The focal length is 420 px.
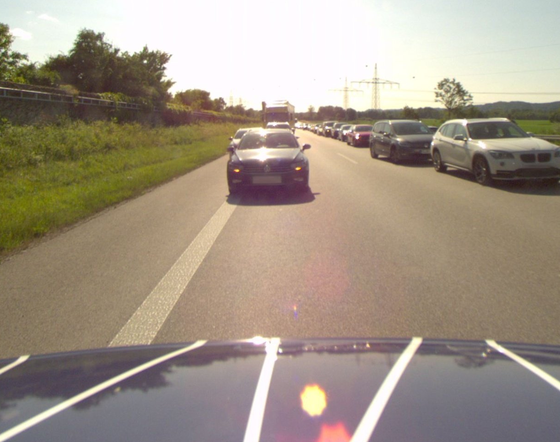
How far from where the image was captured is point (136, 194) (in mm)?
10540

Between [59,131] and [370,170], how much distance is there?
1088 cm

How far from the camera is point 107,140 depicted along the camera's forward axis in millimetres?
16811

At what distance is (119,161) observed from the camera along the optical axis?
1604 cm

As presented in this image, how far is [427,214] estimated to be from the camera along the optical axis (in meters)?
7.62

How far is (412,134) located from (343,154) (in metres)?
5.22

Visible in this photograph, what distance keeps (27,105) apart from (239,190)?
384 inches

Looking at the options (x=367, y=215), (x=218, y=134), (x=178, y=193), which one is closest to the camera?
(x=367, y=215)

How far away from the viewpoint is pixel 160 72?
96.3ft

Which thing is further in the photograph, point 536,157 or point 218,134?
point 218,134

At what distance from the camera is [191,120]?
126 ft

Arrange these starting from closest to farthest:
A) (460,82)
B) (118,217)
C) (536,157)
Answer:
(118,217), (536,157), (460,82)

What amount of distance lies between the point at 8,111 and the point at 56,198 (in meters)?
4.82

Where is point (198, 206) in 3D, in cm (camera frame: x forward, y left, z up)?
(905, 175, 35)

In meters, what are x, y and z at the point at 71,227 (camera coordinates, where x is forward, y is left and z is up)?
(7.35, 3.58, -0.08)

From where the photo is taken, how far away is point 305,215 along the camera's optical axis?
770cm

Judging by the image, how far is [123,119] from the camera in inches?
846

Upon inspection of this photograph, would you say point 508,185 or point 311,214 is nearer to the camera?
point 311,214

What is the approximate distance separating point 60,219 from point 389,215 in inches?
236

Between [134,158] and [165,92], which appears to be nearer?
[134,158]

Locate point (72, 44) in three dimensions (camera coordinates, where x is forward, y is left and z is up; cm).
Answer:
(2214, 1181, 992)

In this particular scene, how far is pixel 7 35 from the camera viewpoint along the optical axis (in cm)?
1357

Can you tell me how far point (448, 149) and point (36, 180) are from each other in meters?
11.2
